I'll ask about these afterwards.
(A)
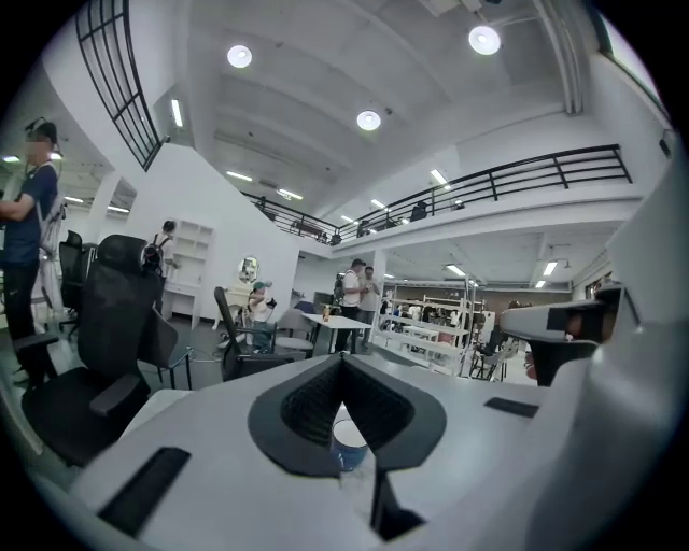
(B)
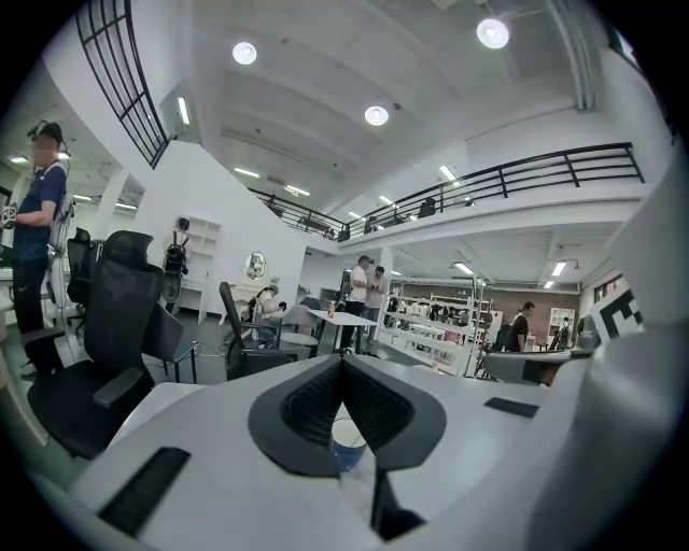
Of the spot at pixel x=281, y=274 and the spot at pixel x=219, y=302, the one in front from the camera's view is the spot at pixel x=219, y=302.
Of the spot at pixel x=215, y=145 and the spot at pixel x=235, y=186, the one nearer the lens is the spot at pixel x=235, y=186.
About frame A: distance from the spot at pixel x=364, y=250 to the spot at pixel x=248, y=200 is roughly 9.8 ft
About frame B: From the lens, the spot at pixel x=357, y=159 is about 17.2 ft away.
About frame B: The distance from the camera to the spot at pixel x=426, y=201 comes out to 11.2 ft.
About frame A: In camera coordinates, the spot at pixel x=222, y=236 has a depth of 8.7 ft.
